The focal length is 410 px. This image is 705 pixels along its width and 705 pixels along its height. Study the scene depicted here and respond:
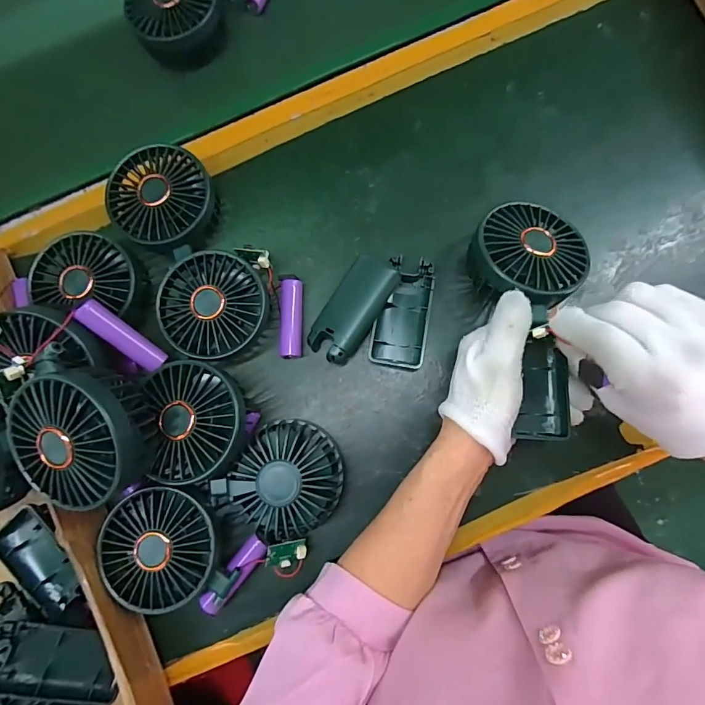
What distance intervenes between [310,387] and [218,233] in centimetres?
16.4

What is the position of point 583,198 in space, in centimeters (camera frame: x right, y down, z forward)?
(20.5, -13.7, 36.3)

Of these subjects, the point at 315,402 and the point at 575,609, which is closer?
the point at 575,609

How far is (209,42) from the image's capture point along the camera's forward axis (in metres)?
0.398

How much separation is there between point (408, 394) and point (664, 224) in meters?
0.271

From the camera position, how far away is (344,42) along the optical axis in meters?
0.468

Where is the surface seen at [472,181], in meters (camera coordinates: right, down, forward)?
(0.109, -0.155, 0.371)

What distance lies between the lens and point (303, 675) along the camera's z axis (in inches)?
9.77

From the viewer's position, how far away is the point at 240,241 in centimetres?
37.3

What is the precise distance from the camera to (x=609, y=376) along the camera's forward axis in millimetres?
247

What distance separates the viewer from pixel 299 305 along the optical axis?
1.164 feet

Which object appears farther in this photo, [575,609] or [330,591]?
[330,591]

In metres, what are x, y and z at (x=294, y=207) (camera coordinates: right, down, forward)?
(-0.053, -0.133, 0.377)

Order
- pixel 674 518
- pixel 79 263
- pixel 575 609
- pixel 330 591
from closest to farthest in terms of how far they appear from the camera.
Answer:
pixel 575 609 < pixel 330 591 < pixel 79 263 < pixel 674 518

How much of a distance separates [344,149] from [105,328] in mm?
255

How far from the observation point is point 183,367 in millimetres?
302

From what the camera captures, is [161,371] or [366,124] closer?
[161,371]

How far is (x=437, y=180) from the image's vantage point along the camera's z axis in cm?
37.2

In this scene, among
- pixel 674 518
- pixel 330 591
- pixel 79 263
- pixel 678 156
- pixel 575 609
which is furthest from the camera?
pixel 674 518

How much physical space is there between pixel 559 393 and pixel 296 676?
10.01 inches

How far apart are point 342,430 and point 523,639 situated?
0.184 m

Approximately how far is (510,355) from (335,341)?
135mm

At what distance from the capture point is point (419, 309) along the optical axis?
13.69 inches
